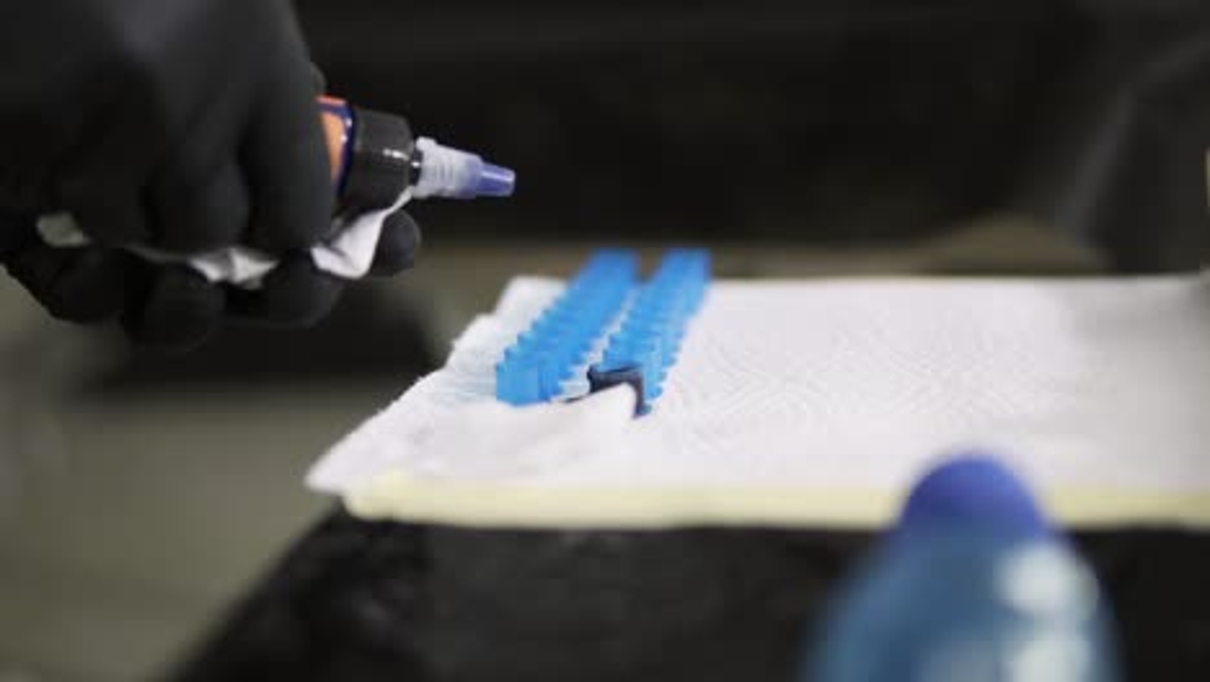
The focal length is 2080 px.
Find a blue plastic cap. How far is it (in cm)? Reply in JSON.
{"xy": [973, 502], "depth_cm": 39.8}
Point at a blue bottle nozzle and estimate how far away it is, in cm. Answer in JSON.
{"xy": [458, 174], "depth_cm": 56.2}
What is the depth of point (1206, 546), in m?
0.461
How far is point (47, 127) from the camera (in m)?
0.484
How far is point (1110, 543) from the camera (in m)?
0.463
